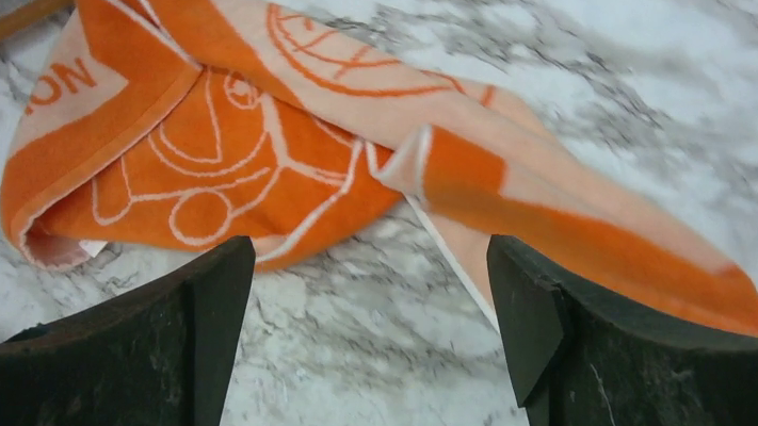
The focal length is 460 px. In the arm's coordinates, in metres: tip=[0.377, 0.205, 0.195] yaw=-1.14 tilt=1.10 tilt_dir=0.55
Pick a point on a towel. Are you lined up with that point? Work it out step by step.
Towel: at (221, 123)
Spot straight below the gripper: (439, 267)
Error right in the picture ≈ -0.167 m
Error up in the picture ≈ 0.115 m
Picture right, in the arm's axes = (cos(yaw), sin(yaw)) = (cos(-1.14), sin(-1.14)) = (0.418, -0.909)
Picture up, in the arm's axes = (-sin(yaw), cos(yaw)) = (0.909, 0.418)
Move = error right · picture right + error up · picture up = -0.167 · (0.418, -0.909) + 0.115 · (0.909, 0.418) = (0.035, 0.200) m
New position = tip + move = (0.377, 0.205) + (0.035, 0.200) = (0.412, 0.405) m
Length of the move = √(0.035² + 0.200²) = 0.203 m
Lined up (within 0.02 m)? 0.203 ≥ 0.02, so no
